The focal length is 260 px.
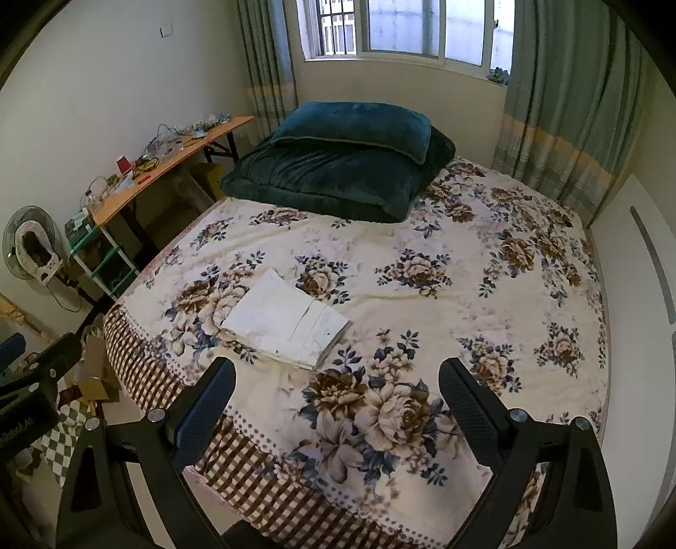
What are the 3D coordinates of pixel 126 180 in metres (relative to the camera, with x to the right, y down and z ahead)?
(-1.166, -0.590, 1.005)

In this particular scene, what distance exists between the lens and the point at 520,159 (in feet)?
3.430

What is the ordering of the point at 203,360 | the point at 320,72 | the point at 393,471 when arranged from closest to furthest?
the point at 393,471, the point at 203,360, the point at 320,72

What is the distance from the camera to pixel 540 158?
0.966 metres

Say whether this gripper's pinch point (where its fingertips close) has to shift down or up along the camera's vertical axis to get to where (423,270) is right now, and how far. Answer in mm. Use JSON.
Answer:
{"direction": "up", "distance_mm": 85}

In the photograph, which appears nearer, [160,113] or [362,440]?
[362,440]

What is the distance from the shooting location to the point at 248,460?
1.544ft

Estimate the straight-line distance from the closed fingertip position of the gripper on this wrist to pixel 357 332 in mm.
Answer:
539

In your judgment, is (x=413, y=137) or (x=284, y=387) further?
(x=413, y=137)

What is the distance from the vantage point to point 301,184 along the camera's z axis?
90.7 centimetres

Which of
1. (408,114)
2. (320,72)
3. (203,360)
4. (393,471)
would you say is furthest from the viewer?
(320,72)

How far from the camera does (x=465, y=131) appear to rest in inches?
47.15

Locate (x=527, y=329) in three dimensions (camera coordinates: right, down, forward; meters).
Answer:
(0.580, 0.130, 0.627)

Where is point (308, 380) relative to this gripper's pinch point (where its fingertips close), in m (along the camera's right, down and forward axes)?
(-0.068, 0.186, 0.457)

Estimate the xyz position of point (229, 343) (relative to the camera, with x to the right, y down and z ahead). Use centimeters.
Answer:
(-28.7, 15.3, 64.9)

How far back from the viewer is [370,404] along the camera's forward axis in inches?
21.60

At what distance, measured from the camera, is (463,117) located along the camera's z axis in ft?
3.738

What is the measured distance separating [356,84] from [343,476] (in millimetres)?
1937

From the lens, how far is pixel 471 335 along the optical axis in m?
0.636

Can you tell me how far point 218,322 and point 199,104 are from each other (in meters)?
1.697

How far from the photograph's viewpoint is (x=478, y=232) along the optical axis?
850 mm

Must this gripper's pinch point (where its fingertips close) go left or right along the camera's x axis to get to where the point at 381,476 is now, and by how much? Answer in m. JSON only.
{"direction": "right", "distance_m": 0.096}

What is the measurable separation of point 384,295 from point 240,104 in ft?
6.504

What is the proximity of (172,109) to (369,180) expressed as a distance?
1.531m

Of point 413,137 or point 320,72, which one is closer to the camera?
point 413,137

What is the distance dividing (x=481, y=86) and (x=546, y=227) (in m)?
0.852

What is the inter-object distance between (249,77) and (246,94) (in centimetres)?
18.9
